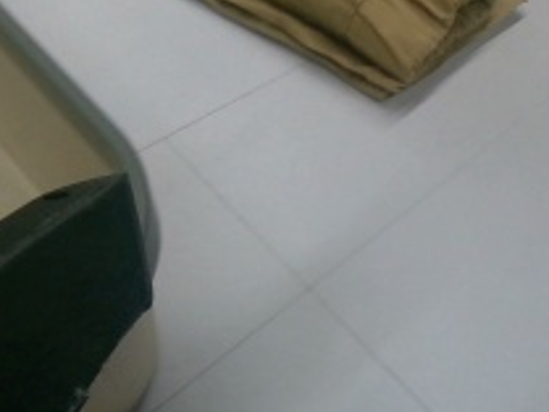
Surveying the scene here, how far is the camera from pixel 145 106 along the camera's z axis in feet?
0.870

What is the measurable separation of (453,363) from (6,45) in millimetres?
172

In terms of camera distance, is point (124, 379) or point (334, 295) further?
point (334, 295)

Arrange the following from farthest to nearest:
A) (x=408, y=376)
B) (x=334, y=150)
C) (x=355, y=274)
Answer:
1. (x=334, y=150)
2. (x=355, y=274)
3. (x=408, y=376)

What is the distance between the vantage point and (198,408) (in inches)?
7.54

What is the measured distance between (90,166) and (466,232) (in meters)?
0.151

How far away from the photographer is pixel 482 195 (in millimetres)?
247

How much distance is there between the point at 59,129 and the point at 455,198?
159 millimetres

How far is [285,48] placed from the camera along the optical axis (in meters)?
0.292

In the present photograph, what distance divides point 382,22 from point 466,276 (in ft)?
0.399

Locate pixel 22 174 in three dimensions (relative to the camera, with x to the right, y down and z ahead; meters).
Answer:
(-0.093, -0.011, 0.236)

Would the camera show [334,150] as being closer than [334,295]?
No

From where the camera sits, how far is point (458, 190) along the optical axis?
0.813ft

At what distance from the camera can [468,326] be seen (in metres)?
0.211

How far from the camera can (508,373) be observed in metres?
0.200

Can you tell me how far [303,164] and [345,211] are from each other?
0.030 meters

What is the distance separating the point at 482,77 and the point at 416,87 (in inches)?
1.55

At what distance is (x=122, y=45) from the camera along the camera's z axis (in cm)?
28.6

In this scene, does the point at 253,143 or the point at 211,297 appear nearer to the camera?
the point at 211,297

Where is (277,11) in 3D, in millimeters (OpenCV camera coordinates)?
(3, -95, 289)

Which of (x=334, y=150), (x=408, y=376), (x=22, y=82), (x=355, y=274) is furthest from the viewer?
(x=334, y=150)

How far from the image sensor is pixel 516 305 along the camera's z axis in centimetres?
21.6

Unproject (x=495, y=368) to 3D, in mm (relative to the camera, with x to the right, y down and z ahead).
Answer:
(83, 61, 201)
